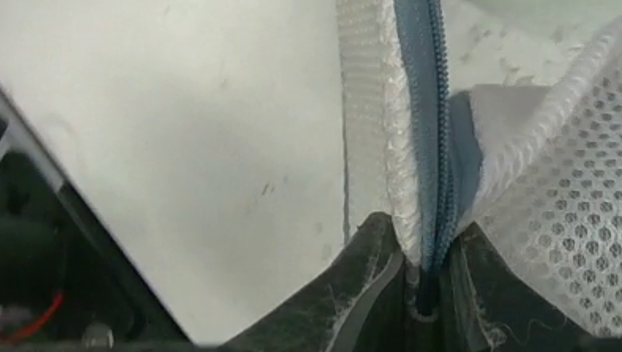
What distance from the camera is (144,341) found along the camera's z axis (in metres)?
0.489

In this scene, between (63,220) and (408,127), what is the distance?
1.549 feet

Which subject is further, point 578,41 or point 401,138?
point 578,41

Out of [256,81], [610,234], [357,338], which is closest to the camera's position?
[357,338]

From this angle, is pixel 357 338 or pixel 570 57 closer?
pixel 357 338

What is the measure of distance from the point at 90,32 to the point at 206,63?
0.423ft

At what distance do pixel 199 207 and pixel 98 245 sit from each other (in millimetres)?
93

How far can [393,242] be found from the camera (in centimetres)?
12.7

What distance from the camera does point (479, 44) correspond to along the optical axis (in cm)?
37.6

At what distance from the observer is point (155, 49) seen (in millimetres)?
526

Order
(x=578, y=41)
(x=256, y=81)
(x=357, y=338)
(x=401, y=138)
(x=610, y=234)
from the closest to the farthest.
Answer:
(x=357, y=338) → (x=401, y=138) → (x=610, y=234) → (x=578, y=41) → (x=256, y=81)

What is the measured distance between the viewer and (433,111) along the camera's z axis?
115mm

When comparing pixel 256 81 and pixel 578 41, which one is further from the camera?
pixel 256 81

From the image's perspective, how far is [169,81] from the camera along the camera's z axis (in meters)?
0.513

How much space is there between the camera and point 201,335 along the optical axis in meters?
0.464

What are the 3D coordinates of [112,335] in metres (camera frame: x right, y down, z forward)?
(-0.131, 0.108, 0.500)

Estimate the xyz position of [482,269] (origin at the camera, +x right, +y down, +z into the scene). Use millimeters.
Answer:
(27, 15, 105)

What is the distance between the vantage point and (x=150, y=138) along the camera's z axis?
1.693ft

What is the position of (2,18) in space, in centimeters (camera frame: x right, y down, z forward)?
(-26.2, -13.8, 64.0)

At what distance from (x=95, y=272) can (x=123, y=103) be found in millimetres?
124

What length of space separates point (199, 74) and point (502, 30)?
0.223 metres

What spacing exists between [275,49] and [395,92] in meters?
0.352

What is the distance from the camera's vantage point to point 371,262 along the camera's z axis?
112 millimetres
